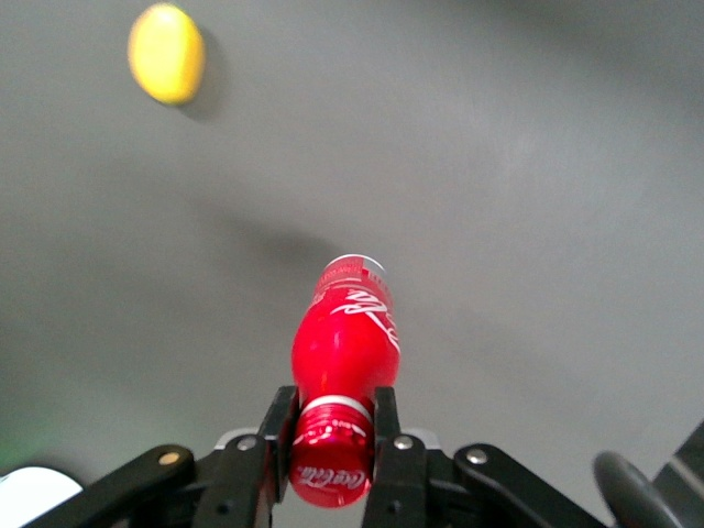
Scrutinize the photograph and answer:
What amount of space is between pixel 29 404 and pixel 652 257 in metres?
0.768

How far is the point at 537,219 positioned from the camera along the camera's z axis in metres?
0.443

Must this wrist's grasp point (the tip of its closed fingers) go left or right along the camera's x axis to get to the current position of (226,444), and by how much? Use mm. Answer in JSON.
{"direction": "left", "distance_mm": 24}

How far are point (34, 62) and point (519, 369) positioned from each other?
0.623 metres

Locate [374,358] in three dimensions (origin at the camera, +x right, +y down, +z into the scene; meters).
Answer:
(0.007, 0.037, 0.166)

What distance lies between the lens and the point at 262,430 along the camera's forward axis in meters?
0.121

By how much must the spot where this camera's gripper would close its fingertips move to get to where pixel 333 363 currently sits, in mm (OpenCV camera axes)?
(1, -17, 2)

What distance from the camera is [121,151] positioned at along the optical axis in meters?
0.455

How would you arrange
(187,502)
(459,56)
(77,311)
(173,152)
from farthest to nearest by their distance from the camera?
(77,311), (173,152), (459,56), (187,502)

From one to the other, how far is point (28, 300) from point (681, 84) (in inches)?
29.34

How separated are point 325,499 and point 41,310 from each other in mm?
535

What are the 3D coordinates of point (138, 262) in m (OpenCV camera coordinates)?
(-0.253, -0.003, 0.486)

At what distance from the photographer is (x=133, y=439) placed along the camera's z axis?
0.548 m

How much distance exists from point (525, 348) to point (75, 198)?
536 mm

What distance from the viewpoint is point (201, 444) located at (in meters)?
0.543

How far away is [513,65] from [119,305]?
506mm

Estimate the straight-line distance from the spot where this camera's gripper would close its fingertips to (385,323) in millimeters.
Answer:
47

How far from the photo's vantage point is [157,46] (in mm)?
376

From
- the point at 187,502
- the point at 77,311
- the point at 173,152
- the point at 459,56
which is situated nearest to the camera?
the point at 187,502

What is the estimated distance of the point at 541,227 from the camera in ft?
1.458

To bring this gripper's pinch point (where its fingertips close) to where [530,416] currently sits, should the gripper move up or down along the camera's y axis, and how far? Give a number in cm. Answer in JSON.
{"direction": "down", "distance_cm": 12.8}

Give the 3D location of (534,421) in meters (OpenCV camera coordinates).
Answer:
(0.212, 0.189, 0.505)

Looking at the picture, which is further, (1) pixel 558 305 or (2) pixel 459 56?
(1) pixel 558 305

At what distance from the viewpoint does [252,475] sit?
0.314 ft

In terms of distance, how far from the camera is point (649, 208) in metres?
0.431

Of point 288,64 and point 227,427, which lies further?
point 227,427
